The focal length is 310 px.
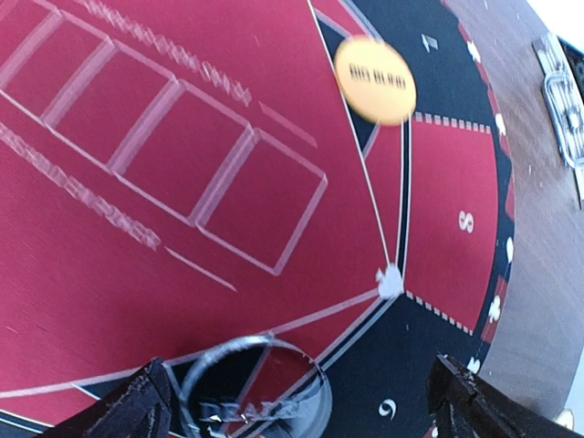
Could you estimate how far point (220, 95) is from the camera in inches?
4.60

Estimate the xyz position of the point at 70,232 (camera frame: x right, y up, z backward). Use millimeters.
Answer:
(-82, -6, -92)

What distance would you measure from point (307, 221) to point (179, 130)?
0.062 meters

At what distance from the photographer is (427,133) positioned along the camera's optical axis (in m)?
0.155

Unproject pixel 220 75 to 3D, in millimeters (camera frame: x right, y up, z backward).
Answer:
(-32, 59, -117)

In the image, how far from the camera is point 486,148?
0.576 feet

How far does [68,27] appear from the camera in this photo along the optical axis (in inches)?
3.68

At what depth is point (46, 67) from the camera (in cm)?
9.0

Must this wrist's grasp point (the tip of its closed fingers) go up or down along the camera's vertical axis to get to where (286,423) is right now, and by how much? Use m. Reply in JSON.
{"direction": "down", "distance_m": 0.031}

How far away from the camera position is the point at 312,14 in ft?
0.450

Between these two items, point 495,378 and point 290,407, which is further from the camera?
point 495,378

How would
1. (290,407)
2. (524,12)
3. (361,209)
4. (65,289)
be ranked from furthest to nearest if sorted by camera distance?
(524,12) > (361,209) > (290,407) > (65,289)

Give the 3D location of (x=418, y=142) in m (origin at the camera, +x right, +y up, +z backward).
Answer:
(0.064, 0.039, -0.152)

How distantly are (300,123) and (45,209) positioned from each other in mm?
109

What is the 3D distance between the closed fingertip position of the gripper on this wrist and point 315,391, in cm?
3.0

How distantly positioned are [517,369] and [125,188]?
0.282 metres

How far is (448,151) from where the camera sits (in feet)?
0.525

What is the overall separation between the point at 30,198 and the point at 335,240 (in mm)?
125

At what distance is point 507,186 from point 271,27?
7.16 inches

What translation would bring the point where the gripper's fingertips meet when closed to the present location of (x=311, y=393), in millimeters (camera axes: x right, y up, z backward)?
(5, -19, -22)

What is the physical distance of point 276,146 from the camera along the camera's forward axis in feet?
0.405

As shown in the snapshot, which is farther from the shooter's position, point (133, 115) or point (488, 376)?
point (488, 376)

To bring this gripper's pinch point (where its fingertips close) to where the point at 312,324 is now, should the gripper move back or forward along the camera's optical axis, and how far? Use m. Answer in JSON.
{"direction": "forward", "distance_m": 0.030}

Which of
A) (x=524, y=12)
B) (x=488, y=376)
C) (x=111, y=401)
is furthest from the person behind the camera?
(x=524, y=12)

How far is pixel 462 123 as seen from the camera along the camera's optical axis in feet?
0.551

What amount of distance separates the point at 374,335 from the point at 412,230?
0.054 metres

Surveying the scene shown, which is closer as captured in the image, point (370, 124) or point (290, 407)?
point (290, 407)
